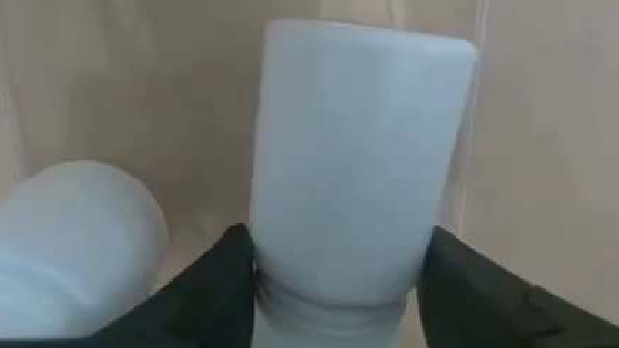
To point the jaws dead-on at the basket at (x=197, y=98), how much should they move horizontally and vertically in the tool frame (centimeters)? The gripper should go 3.1 centimeters to the left and 3.5 centimeters up.
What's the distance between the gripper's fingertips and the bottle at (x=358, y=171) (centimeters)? Looks like 3.4 centimeters.
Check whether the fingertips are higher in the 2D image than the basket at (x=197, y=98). No.
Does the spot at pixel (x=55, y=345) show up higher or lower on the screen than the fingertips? In the image, the spot at pixel (x=55, y=345) appears lower than the fingertips.
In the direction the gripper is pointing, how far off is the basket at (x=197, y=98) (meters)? 0.018 meters.
